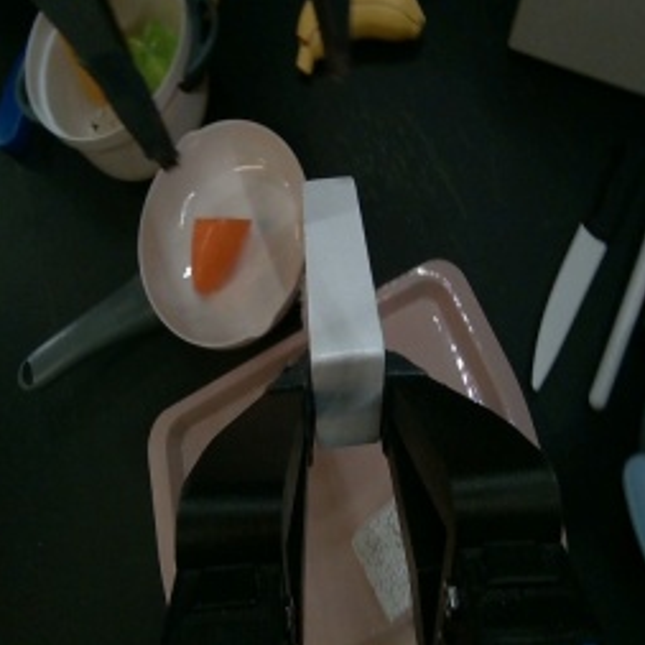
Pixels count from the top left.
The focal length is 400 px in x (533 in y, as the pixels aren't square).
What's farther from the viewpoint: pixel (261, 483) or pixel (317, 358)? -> Pixel (317, 358).
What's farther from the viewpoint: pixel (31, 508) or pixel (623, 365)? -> Pixel (31, 508).
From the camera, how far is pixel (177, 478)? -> 252 millimeters.
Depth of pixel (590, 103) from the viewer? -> 256 millimeters.
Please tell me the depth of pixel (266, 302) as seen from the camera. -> 262 millimeters.
